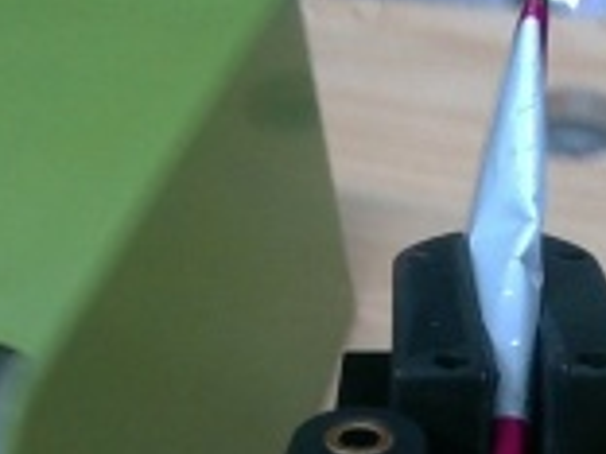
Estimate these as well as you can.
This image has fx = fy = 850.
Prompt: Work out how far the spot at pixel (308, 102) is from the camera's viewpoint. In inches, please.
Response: Depth: 8.9 in.

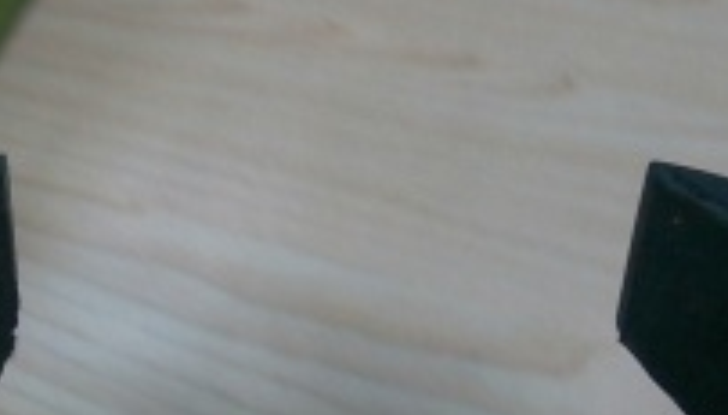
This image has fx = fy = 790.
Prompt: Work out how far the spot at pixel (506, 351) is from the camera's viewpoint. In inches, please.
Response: Depth: 8.6 in.

